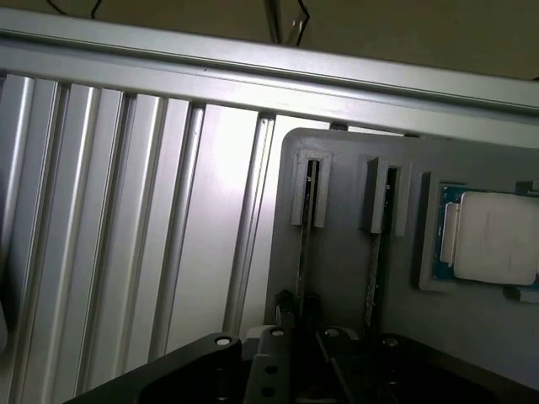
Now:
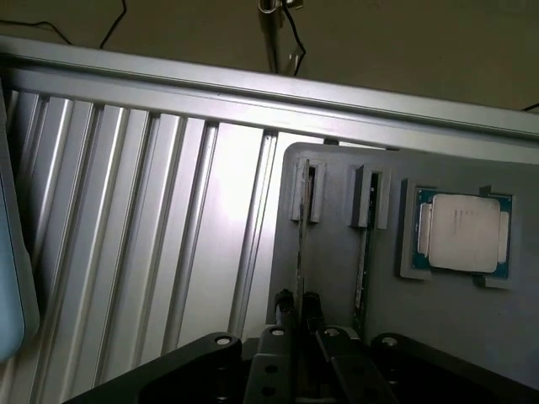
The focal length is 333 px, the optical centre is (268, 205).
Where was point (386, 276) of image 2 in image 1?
[400, 286]
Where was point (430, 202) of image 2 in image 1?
[458, 201]
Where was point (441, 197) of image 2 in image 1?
[471, 195]
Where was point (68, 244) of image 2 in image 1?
[39, 245]
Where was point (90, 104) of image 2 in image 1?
[54, 83]
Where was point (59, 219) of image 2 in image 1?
[27, 217]
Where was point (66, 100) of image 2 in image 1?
[26, 78]
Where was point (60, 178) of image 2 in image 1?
[25, 170]
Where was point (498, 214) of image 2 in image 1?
out of view
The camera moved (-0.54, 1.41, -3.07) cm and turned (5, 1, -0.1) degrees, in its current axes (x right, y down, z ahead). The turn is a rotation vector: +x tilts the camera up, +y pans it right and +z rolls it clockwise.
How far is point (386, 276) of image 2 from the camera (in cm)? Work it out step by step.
Same point in image 1: (400, 286)
Lens distortion: small
Corrected for the turn = (400, 286) rotated by (-5, -1, 0.1) degrees = (396, 317)
Disparity in y = 317 − 276 = 41 px
Pixels from centre = 317 − 205 = 112 px
Depth = (focal length × move down − pixels from centre × move ahead) ÷ disparity = (333 × 1.41 − 112 × (-3.07)) ÷ 41 = (469.53 − (-343.84)) ÷ 41 = 813.37 ÷ 41 = 19.8 cm
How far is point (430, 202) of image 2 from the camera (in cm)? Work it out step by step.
Same point in image 1: (458, 201)
Lens distortion: small
Corrected for the turn = (458, 201) rotated by (-5, -1, 0.1) degrees = (451, 230)
Disparity in y = 230 − 202 = 28 px
Pixels from centre = 230 − 205 = 25 px
Depth = (focal length × move down − pixels from centre × move ahead) ÷ disparity = (333 × 1.41 − 25 × (-3.07)) ÷ 28 = (469.53 − (-76.75)) ÷ 28 = 546.28 ÷ 28 = 19.5 cm
